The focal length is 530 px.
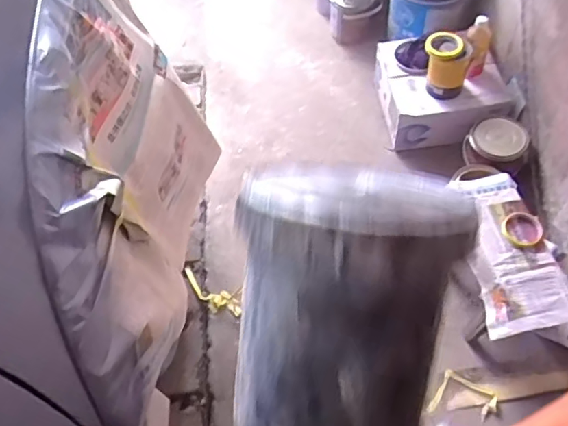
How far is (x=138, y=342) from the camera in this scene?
2.789 ft

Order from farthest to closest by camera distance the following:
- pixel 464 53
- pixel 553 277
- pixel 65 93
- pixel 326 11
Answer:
pixel 326 11
pixel 464 53
pixel 553 277
pixel 65 93

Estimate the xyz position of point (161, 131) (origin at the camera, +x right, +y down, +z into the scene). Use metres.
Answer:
(-0.231, -0.154, 1.004)

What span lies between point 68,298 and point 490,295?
36.05 inches

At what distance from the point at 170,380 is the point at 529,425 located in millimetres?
1093

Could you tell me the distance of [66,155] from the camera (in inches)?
25.34

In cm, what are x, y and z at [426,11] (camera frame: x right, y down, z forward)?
(46.7, -65.8, 174.4)

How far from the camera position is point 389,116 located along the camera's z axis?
174.0 centimetres

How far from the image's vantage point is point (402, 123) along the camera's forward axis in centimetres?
159.5

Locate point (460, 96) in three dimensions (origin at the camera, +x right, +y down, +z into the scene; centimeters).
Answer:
(52.6, -34.7, 158.6)

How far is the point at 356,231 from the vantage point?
0.173 meters

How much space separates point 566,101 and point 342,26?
87.9 centimetres

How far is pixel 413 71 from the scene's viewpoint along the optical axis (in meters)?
1.687

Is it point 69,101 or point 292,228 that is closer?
point 292,228

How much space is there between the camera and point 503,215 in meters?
1.246

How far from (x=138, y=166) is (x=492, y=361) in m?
0.972

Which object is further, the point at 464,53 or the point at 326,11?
the point at 326,11

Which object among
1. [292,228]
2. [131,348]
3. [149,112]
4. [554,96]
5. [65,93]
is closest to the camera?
[292,228]

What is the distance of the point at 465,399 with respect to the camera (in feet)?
4.089

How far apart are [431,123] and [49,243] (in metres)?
1.257

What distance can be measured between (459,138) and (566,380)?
74.5cm

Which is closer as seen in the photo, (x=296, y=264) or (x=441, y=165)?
(x=296, y=264)

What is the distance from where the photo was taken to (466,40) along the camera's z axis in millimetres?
1554
